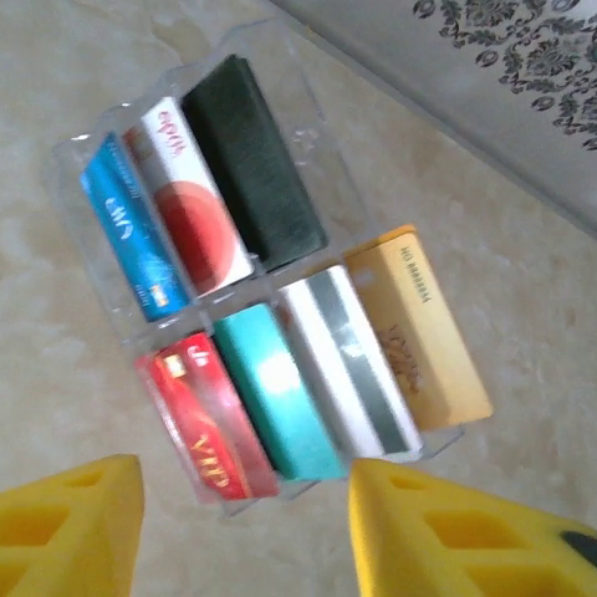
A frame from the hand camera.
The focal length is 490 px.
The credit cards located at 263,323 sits 21.5 cm from the camera.
